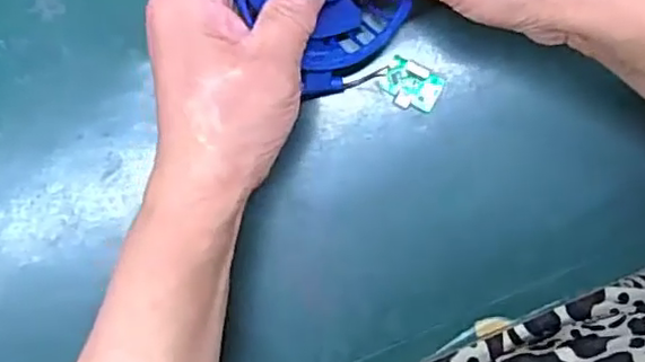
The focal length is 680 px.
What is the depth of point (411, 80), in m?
0.36
